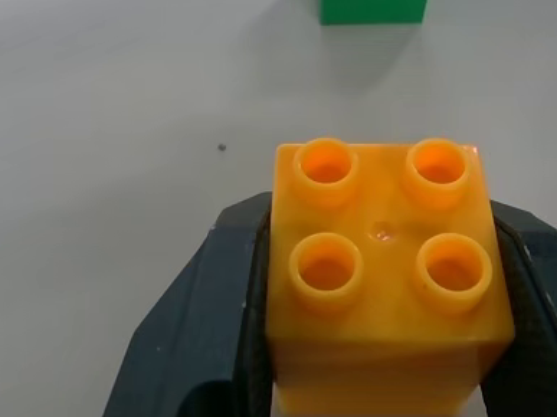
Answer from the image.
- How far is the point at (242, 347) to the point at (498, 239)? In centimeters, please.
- 4.0 centimeters
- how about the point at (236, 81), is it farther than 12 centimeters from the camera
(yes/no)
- yes
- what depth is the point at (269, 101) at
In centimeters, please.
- 15.4 centimeters
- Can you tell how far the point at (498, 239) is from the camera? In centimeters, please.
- 7.8 centimeters
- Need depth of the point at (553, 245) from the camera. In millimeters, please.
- 72 millimeters
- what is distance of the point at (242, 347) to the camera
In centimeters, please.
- 6.3 centimeters
